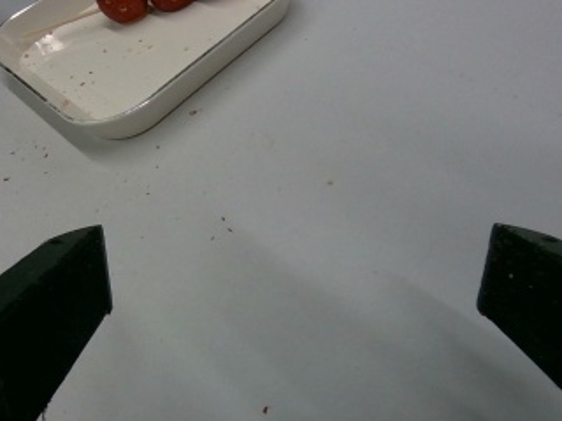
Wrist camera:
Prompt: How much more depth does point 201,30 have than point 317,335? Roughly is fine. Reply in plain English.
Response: The distance from the camera to point 201,30 exceeds that to point 317,335 by 96 millimeters.

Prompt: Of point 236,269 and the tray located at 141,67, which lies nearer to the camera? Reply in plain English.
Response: Looking at point 236,269 and the tray located at 141,67, what sits nearer the lens is point 236,269.

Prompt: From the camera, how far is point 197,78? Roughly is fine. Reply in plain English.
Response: Point 197,78 sits 184 millimeters from the camera.

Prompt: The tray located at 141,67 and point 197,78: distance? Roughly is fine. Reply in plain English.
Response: The distance from the tray located at 141,67 to point 197,78 is 46 millimeters.

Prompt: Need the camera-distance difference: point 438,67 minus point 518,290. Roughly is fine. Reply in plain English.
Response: The difference in camera distance, point 438,67 minus point 518,290, is 99 millimeters.

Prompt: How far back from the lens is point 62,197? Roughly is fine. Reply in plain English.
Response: From the viewpoint of this photo, point 62,197 is 168 millimeters away.

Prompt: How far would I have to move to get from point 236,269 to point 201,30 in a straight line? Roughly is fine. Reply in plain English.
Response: The straight-line distance between point 236,269 and point 201,30 is 151 millimeters.

